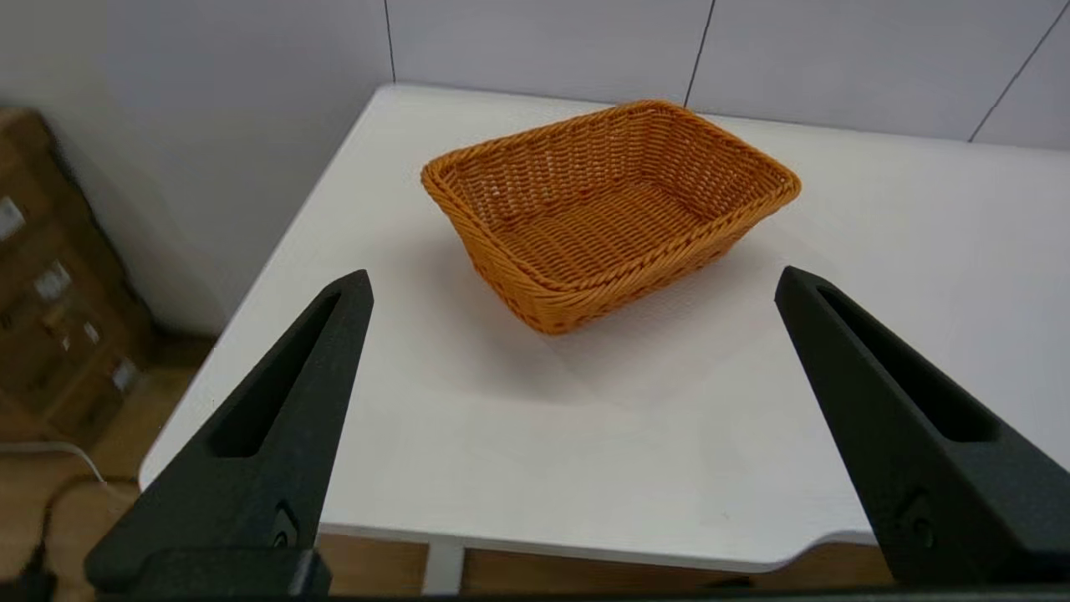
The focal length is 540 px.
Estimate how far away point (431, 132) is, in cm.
65.6
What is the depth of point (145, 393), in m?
1.220
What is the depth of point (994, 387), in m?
0.448
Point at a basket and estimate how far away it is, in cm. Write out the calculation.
Location: (596, 203)
Opposite edges: (579, 117), (661, 286)
Span in the image = sqrt((661 - 579)^2 + (286 - 117)^2) = 188 px
Real span ≈ 18.4 cm
Depth = focal length * real span / span in the image = 540 * 18.4 / 188 = 52.9 cm
